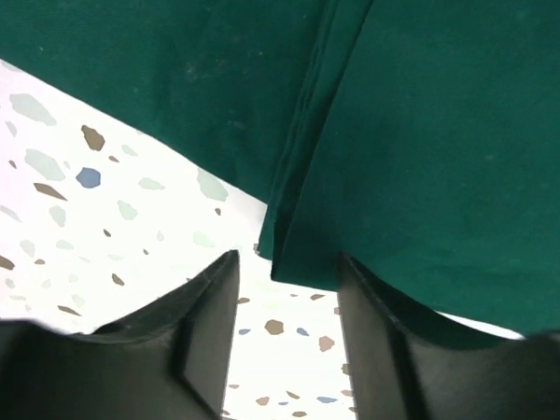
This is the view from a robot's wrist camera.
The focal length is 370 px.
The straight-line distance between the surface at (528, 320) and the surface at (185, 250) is 205 mm.
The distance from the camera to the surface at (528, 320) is 204 mm.
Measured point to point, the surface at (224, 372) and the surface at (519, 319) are 177 mm apart.
